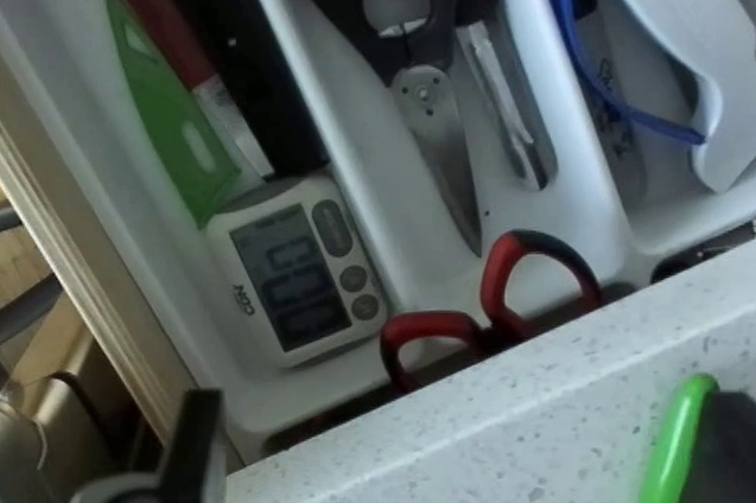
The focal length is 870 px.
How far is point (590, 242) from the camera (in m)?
0.38
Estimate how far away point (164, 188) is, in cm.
38.5
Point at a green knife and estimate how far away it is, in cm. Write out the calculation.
Pixel: (202, 169)
Edges: (106, 5), (221, 203)
Size in the image = √((221 - 106)² + (203 - 5)²) = 229 px
True size ≈ 9.4 cm
Distance = focal length × true size / size in the image = 870 × 9.4 / 229 = 35.7 cm
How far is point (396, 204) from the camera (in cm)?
39.0
